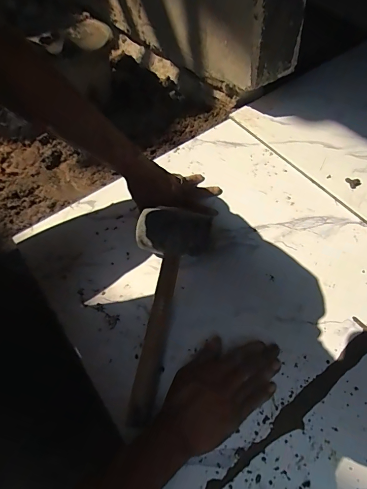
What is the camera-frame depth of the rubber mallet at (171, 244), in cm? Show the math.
Edges: (158, 206), (148, 422)
Physical size parallel to the image plane ≈ 30.6 cm
Size in pixels = √((158 - 148)² + (422 - 206)²) = 216 px
Focal length ≈ 340 px
Depth = focal length · physical size / size in pixels = 340 · 30.6 / 216 = 48.2 cm
